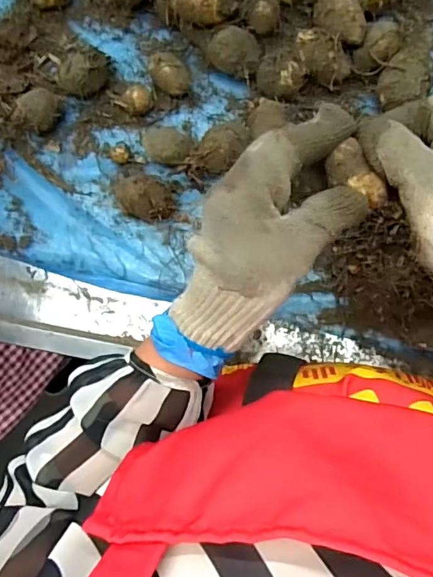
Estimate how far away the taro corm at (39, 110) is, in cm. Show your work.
Opposite edges: (12, 111), (62, 110)
Real size ~ 5.0 cm
Apparent size = sqrt((62 - 12)**2 + (111 - 110)**2) = 50 px
Focal length ~ 500 px
Distance from the camera = focal length * real size / apparent size = 500 * 5.0 / 50 = 50.0 cm
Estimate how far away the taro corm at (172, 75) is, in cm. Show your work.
Opposite edges: (170, 52), (170, 97)
Real size ~ 4.3 cm
Apparent size = 97 - 52 = 45 px
Distance from the camera = focal length * real size / apparent size = 500 * 4.3 / 45 = 47.8 cm
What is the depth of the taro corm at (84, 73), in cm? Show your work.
Opposite edges: (56, 73), (112, 73)
Real size ~ 5.5 cm
Apparent size = 112 - 56 = 56 px
Distance from the camera = focal length * real size / apparent size = 500 * 5.5 / 56 = 49.1 cm
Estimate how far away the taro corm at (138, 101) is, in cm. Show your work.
Opposite edges: (139, 83), (139, 116)
Real size ~ 3.2 cm
Apparent size = 116 - 83 = 33 px
Distance from the camera = focal length * real size / apparent size = 500 * 3.2 / 33 = 48.5 cm
